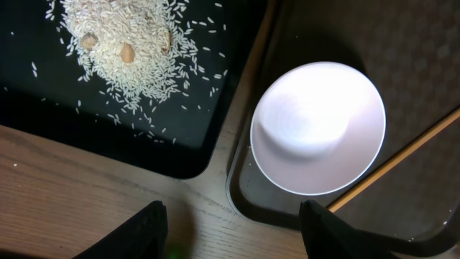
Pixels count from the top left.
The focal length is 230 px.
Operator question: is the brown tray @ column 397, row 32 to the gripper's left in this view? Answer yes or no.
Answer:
no
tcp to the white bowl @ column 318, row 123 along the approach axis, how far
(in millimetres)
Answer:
About 150 millimetres, forward only.
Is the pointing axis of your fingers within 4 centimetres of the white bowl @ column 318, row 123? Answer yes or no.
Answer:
no
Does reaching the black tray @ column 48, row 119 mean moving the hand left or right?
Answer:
For the black tray @ column 48, row 119, it's left.
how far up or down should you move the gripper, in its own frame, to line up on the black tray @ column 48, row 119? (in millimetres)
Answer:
Move 21 millimetres down.
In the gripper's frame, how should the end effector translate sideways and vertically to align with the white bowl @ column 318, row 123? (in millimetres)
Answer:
Shift 90 millimetres right and 28 millimetres down.
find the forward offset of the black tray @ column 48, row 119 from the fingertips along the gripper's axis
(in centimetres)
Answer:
That'd be 14.2 centimetres.
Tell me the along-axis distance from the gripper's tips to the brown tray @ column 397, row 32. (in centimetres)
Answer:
That'd be 17.7 centimetres.
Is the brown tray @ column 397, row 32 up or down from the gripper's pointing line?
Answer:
You'd move up.
